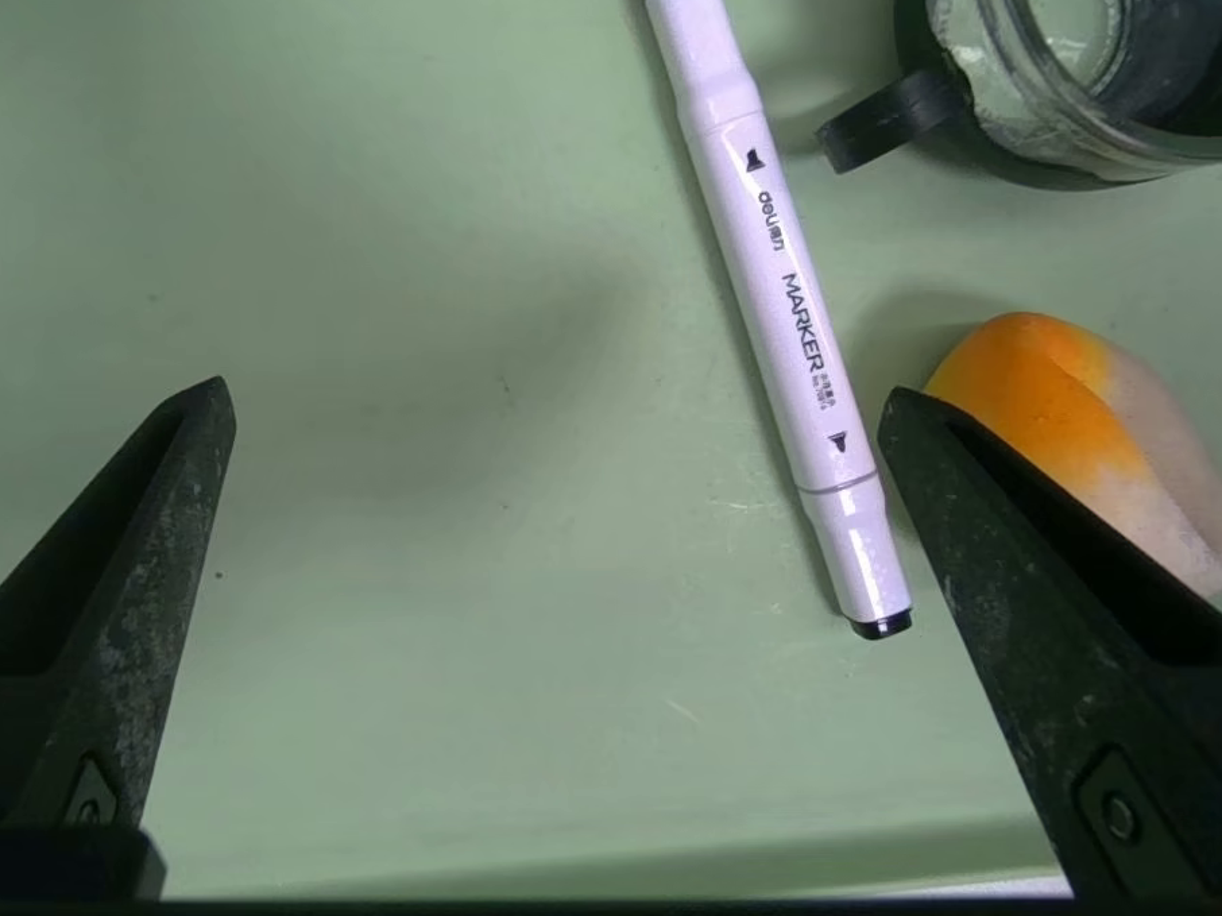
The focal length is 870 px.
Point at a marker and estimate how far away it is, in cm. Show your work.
Location: (772, 283)
Endpoints: (739, 305), (818, 280)
Apparent span = √((818 − 739)² + (305 − 280)²) = 83 px
Physical span ≈ 1.6 cm
Distance = focal length × physical span ÷ apparent span = 870 × 1.6 ÷ 83 = 16.8 cm
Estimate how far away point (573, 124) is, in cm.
19.1
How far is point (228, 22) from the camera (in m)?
0.188
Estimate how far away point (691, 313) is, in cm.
19.6
